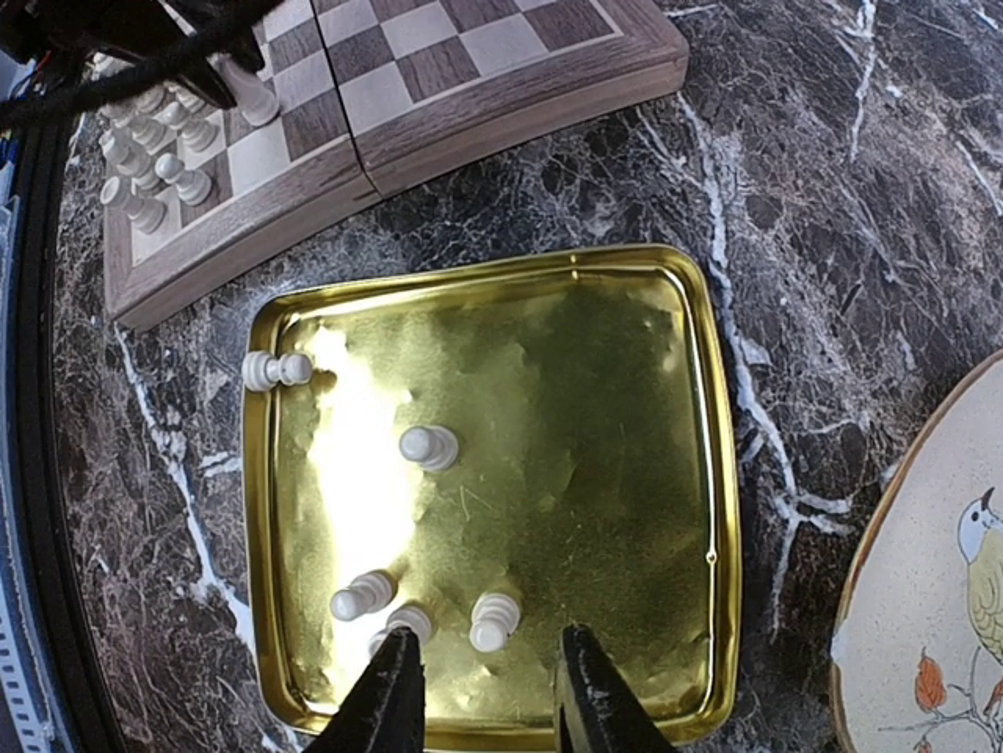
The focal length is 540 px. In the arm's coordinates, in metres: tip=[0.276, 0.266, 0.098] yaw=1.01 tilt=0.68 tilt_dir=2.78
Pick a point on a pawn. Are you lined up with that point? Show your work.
Pawn: at (148, 212)
Where the gripper would land if lowered straight down: (530, 581)
Offset right in the picture ≈ -0.167 m
Offset up in the picture ≈ 0.149 m
Picture right, in the arm's axes = (cos(yaw), sin(yaw)) = (cos(1.01), sin(1.01)) = (0.532, 0.847)
Picture up, in the arm's axes = (-sin(yaw), cos(yaw)) = (-0.847, 0.532)
Move = offset right × picture right + offset up × picture up = -0.167 × (0.532, 0.847) + 0.149 × (-0.847, 0.532) = (-0.215, -0.062) m
Target = tip + move = (0.276, 0.266) + (-0.215, -0.062) = (0.061, 0.204) m
Length of the move = √((-0.215)² + (-0.062)²) = 0.224 m
Lined up (within 0.02 m)? 0.224 ≥ 0.02, so no
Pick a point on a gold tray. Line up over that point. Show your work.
Gold tray: at (569, 367)
Where the gripper would land if lowered straight down: (530, 581)
Offset right in the picture ≈ 0.015 m
Offset up in the picture ≈ 0.074 m
Picture right, in the arm's axes = (cos(yaw), sin(yaw)) = (cos(1.01), sin(1.01)) = (0.532, 0.847)
Picture up, in the arm's axes = (-sin(yaw), cos(yaw)) = (-0.847, 0.532)
Move = offset right × picture right + offset up × picture up = 0.015 × (0.532, 0.847) + 0.074 × (-0.847, 0.532) = (-0.055, 0.052) m
Target = tip + move = (0.276, 0.266) + (-0.055, 0.052) = (0.221, 0.318) m
Length of the move = √((-0.055)² + 0.052²) = 0.076 m
Already lined up (within 0.02 m)? 0.076 ≥ 0.02, so no
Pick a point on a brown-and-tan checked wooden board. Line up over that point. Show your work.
Brown-and-tan checked wooden board: at (398, 93)
Where the gripper would land if lowered straight down: (530, 581)
Offset right in the picture ≈ -0.046 m
Offset up in the picture ≈ 0.188 m
Picture right, in the arm's axes = (cos(yaw), sin(yaw)) = (cos(1.01), sin(1.01)) = (0.532, 0.847)
Picture up, in the arm's axes = (-sin(yaw), cos(yaw)) = (-0.847, 0.532)
Move = offset right × picture right + offset up × picture up = -0.046 × (0.532, 0.847) + 0.188 × (-0.847, 0.532) = (-0.184, 0.061) m
Target = tip + move = (0.276, 0.266) + (-0.184, 0.061) = (0.092, 0.327) m
Length of the move = √((-0.184)² + 0.061²) = 0.194 m
Already lined up (within 0.02 m)? 0.194 ≥ 0.02, so no
